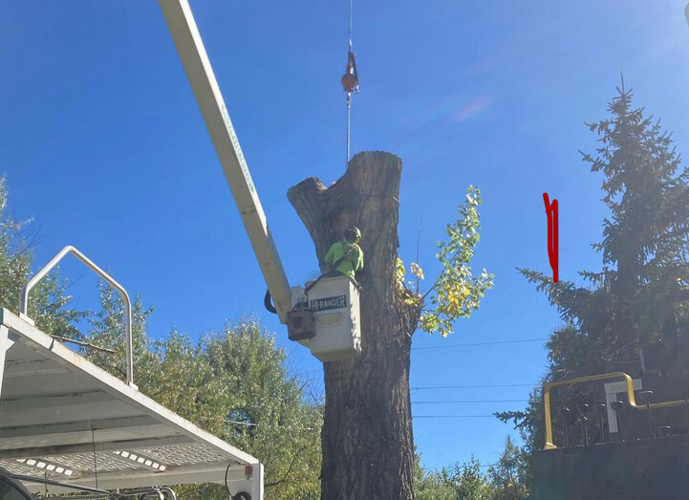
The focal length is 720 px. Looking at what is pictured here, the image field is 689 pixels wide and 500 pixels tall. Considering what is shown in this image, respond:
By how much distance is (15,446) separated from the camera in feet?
18.1

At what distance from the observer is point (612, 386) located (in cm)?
695

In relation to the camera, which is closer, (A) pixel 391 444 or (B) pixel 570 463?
(B) pixel 570 463

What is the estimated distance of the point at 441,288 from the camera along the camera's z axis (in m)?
8.84

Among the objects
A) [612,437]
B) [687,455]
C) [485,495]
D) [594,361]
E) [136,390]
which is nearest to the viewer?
[136,390]

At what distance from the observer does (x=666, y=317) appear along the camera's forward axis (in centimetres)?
1441

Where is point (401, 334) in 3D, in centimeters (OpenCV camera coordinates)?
(58, 85, 735)

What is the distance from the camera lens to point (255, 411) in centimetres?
1965

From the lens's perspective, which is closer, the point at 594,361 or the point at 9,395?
the point at 9,395

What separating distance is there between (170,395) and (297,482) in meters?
3.96

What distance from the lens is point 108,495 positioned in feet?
18.5

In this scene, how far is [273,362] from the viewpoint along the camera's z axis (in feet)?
75.4

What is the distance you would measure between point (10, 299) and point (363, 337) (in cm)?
850

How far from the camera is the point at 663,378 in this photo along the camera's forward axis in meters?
7.23

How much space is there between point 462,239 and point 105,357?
7637mm

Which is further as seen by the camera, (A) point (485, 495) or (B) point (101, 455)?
(A) point (485, 495)

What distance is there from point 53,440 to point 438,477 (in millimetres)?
26169

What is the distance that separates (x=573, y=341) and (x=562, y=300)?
1.21m

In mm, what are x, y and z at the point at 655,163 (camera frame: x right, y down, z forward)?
(8228, -2279, 19196)

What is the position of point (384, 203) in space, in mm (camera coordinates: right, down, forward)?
(430, -503, 7775)

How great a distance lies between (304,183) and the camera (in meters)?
8.12

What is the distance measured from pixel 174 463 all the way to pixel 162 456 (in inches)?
10.9

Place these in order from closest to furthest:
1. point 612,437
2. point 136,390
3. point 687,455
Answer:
point 136,390
point 687,455
point 612,437
